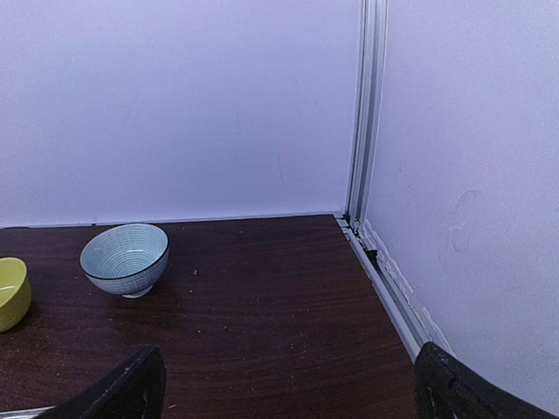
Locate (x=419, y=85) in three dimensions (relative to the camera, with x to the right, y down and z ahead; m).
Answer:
(0.170, -0.152, 0.323)

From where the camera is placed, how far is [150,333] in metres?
0.270

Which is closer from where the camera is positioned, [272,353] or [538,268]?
[538,268]

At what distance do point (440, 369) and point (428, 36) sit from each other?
355 millimetres

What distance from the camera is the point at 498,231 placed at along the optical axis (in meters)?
0.221

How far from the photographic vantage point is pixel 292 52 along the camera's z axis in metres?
0.406

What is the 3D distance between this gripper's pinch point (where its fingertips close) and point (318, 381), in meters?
0.177

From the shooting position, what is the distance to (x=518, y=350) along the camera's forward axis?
18.3 cm

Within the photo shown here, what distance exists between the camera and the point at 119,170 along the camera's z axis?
44.5 cm

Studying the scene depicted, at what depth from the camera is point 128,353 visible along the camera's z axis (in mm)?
243

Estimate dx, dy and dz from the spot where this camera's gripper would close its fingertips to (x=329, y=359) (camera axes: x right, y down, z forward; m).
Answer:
(0.042, 0.090, 0.164)

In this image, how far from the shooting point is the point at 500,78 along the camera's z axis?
7.75 inches

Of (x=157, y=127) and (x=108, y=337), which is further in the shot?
(x=157, y=127)

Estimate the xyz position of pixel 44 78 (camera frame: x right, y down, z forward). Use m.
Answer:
(-0.401, -0.215, 0.349)

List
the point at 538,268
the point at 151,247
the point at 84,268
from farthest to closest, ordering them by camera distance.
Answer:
the point at 151,247
the point at 84,268
the point at 538,268

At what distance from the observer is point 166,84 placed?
39.9 centimetres

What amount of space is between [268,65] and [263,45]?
0.032 metres

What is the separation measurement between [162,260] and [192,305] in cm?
6.3

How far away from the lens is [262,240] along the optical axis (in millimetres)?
433

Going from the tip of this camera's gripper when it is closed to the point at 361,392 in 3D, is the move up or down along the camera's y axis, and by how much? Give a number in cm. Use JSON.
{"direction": "down", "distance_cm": 10.9}

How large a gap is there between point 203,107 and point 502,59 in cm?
39.4

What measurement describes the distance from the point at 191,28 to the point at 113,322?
0.406m

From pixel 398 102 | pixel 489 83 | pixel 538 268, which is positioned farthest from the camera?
pixel 398 102

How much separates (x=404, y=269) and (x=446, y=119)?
0.217 m

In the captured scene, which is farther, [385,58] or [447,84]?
[385,58]

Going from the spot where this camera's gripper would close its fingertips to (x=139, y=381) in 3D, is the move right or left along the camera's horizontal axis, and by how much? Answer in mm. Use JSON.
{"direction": "left", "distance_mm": 47}

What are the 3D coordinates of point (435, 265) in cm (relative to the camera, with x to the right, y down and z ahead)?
(18.4, 7.0, 32.3)
